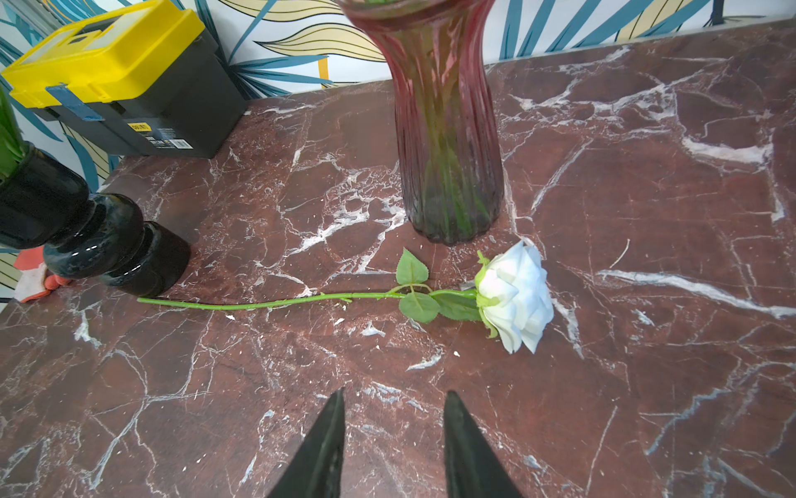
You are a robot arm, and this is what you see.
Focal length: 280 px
[INFO] the white bloom at pixel (515, 306)/the glossy black vase at pixel (95, 234) closer to camera: the white bloom
